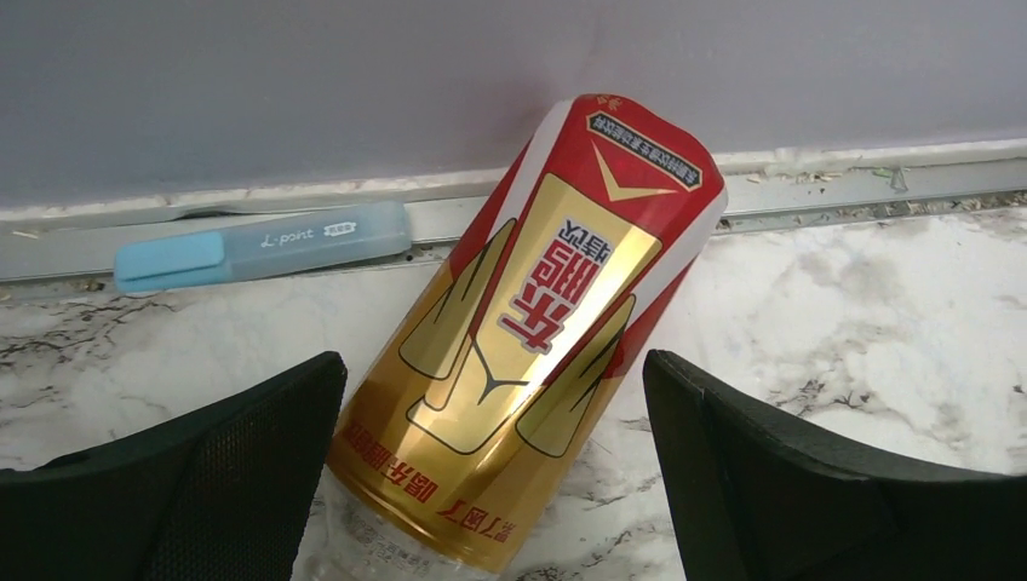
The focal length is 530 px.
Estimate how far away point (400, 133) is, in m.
0.194
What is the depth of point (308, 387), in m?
0.126
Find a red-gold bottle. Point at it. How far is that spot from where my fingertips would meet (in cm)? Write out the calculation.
Where the fingertips would meet: at (492, 362), depth ≈ 14.9 cm
Red-gold bottle: at (482, 396), depth ≈ 13.3 cm
Forward = object depth − fingertip depth = 13.3 − 14.9 = -1.6 cm
Right of the fingertips ≈ -0.2 cm
Down from the fingertips ≈ 0.7 cm
Distance = √(forward² + right² + down²) = √((-1.6)² + (-0.2)² + 0.7²) = 1.8 cm
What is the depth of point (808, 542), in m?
0.068
